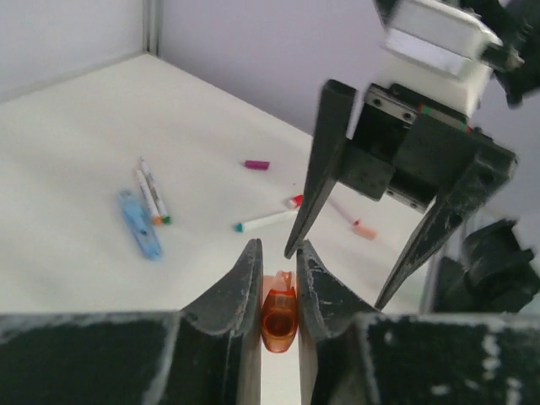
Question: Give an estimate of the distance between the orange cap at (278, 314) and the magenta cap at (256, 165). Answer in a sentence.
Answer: Between the orange cap at (278, 314) and the magenta cap at (256, 165), the distance is 50.4 centimeters.

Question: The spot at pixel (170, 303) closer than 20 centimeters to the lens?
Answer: No.

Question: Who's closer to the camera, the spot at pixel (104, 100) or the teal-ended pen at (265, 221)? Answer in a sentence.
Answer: From the camera's viewpoint, the closer of the spot at pixel (104, 100) and the teal-ended pen at (265, 221) is the teal-ended pen at (265, 221).

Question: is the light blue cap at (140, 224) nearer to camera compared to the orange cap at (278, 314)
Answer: No.

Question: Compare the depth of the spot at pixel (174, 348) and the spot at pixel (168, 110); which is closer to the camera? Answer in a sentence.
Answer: Depth-wise, of the spot at pixel (174, 348) and the spot at pixel (168, 110), the nearer is the spot at pixel (174, 348).

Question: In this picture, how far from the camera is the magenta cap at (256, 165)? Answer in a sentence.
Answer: Judging by eye, the magenta cap at (256, 165) is 60.7 centimeters from the camera.

